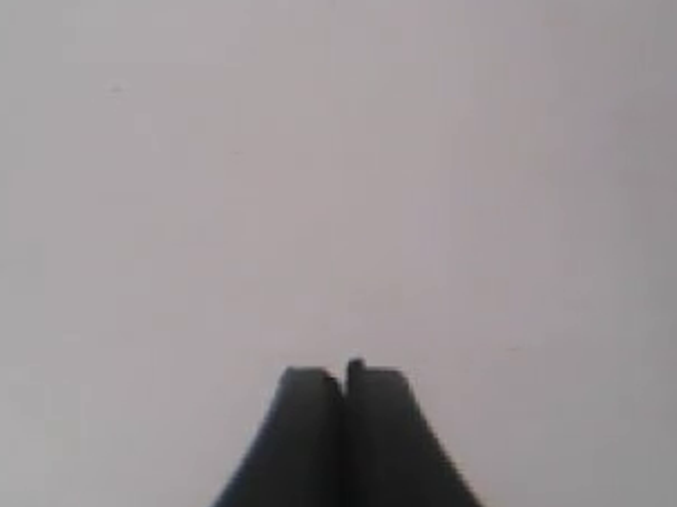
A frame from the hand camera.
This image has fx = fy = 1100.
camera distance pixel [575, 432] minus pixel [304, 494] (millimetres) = 266
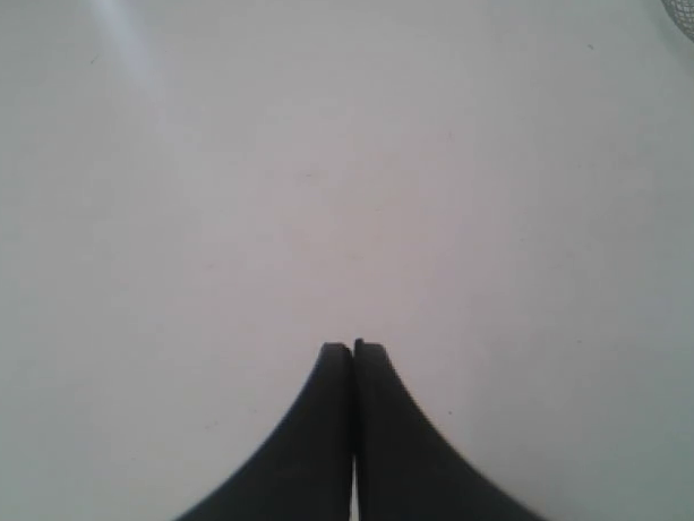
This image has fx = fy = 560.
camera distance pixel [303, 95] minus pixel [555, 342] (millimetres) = 135
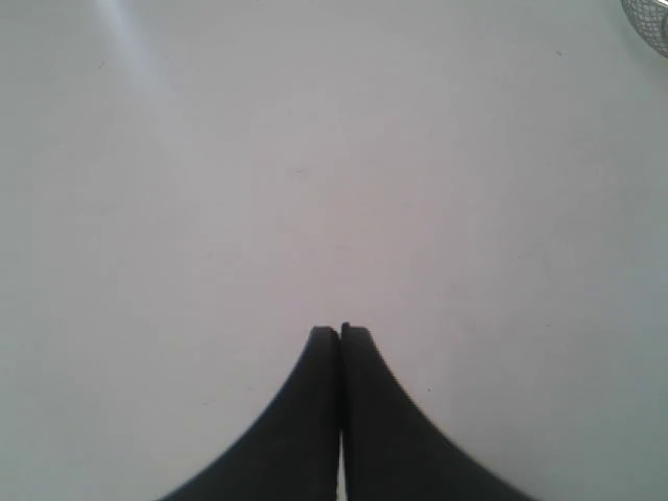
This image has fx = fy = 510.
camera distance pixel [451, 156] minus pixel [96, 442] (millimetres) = 89
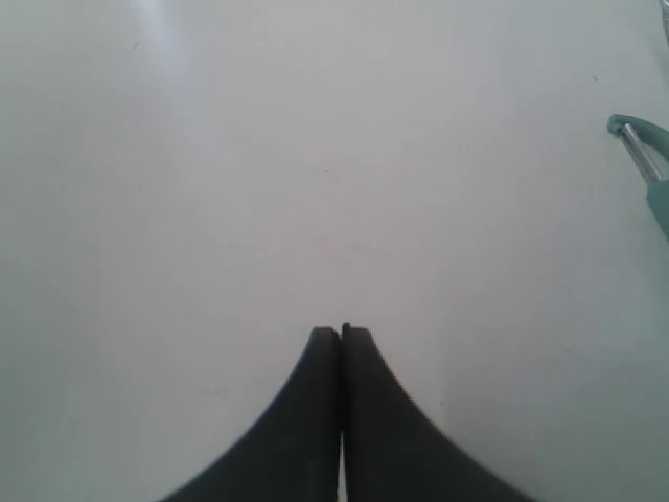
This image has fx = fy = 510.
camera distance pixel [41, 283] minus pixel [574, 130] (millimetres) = -58
